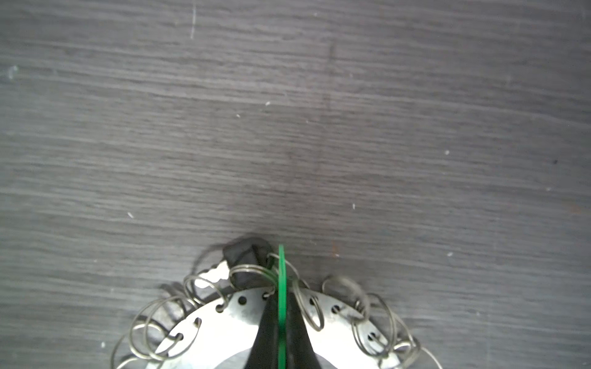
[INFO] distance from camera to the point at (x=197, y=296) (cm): 10.1
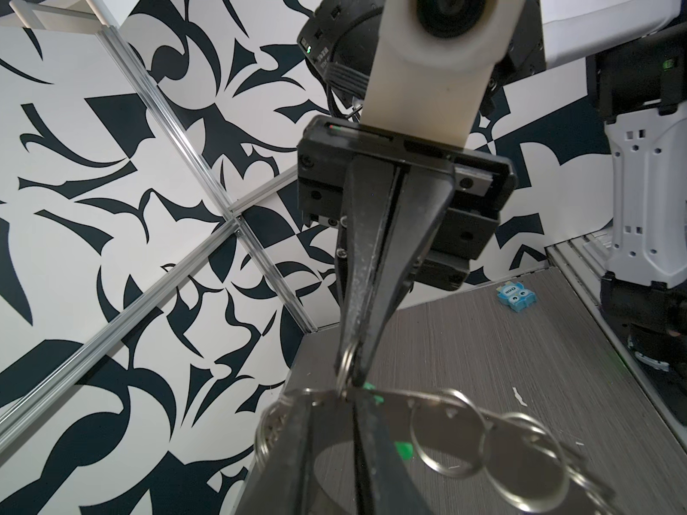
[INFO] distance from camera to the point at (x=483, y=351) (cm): 59.0
